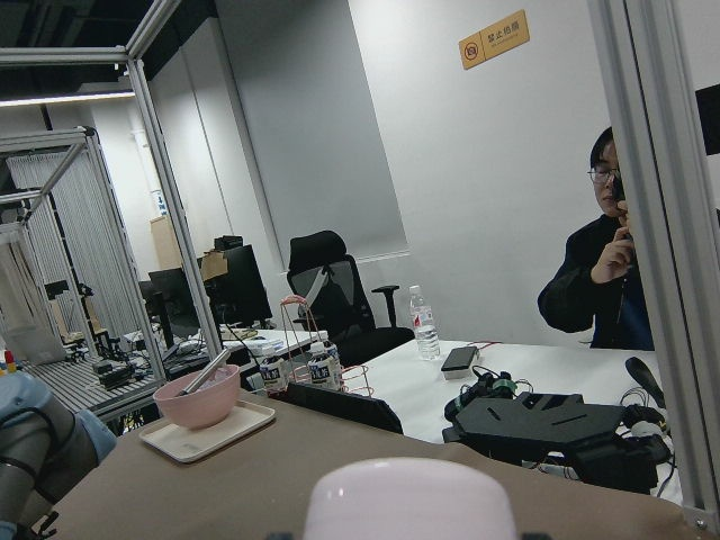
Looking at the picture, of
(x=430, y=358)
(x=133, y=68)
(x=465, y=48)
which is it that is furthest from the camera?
(x=465, y=48)

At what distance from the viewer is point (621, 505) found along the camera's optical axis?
22.27 inches

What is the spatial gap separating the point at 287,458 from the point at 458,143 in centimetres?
239.7

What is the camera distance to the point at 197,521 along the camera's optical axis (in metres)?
0.77

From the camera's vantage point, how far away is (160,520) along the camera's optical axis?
0.80 meters

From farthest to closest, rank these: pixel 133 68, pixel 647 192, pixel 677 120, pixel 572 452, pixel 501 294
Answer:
1. pixel 501 294
2. pixel 133 68
3. pixel 572 452
4. pixel 647 192
5. pixel 677 120

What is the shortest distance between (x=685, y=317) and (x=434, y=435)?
69.1cm

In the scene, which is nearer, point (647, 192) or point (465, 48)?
point (647, 192)

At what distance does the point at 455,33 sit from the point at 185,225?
2073 mm

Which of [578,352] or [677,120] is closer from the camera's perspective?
[677,120]

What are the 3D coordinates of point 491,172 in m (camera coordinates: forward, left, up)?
(2.845, -0.709, 0.523)

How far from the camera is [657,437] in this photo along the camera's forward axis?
28.84 inches

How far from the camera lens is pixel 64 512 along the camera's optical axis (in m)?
0.91

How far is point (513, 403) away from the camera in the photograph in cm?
84.4

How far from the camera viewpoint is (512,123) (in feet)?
8.80

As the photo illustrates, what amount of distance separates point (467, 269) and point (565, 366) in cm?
188.7

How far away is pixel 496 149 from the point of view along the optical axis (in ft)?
9.14

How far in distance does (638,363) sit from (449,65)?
7.583 feet

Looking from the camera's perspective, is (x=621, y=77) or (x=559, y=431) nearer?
(x=621, y=77)

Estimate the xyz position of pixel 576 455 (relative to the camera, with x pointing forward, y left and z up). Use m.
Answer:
(0.673, -0.279, -0.242)

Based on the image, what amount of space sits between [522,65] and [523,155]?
0.44m

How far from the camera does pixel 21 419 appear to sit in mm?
591

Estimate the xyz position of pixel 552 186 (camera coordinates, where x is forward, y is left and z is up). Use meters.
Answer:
(2.600, -0.957, 0.411)
